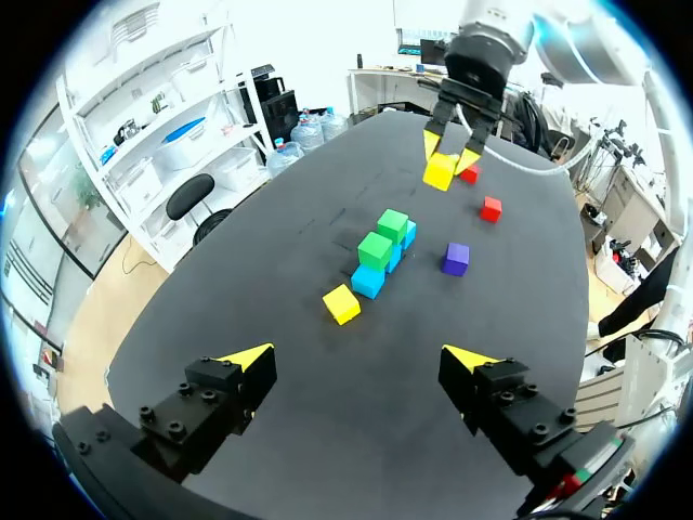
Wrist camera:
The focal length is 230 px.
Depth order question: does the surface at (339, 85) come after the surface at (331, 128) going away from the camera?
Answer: Yep
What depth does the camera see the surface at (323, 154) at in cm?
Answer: 51.5cm
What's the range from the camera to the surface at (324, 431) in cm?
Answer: 19.2cm
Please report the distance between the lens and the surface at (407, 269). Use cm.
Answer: 30.2cm
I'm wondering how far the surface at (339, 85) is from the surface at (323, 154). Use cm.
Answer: 246.4cm
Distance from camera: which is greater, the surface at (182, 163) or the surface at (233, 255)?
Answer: The surface at (182, 163)
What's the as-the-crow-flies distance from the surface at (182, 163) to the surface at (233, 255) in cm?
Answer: 122.9cm
